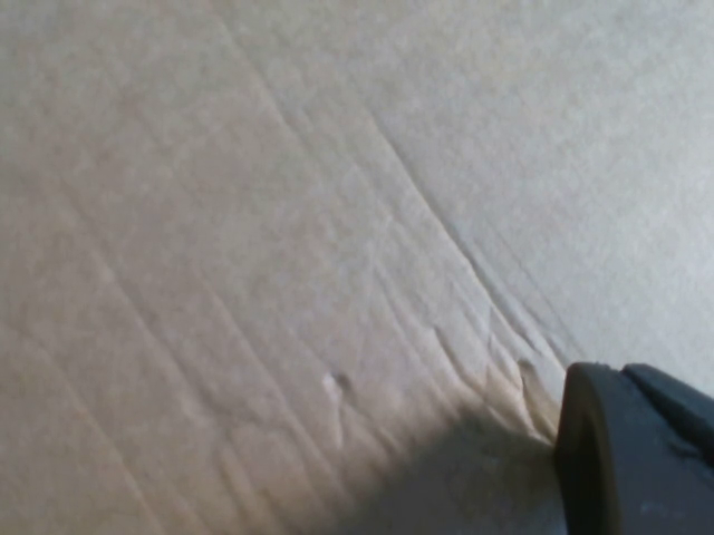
Question: What's the z-distance of point (674, 498) from the camera? [millimetres] Number only.
Answer: 77

Question: What's the z-distance of point (440, 19) from the camera? [millimetres] Number only.
Answer: 115

Question: What's the z-distance of point (625, 315) from the camera? [millimetres] Number only.
Answer: 110

Question: What's the z-distance of point (638, 436) from the camera? [millimetres] Number only.
Answer: 90

Question: What's the z-distance of point (694, 275) from the camera? [millimetres] Number only.
Answer: 116

Question: What's the z-distance of point (505, 19) from the camera? [millimetres] Number only.
Answer: 119

Question: From the camera's point of view, is point (481, 247) more than 200 millimetres away?
Answer: No

Question: Give an estimate of the distance between point (625, 315) and point (694, 275). [millimetres] Number only.
Answer: 17

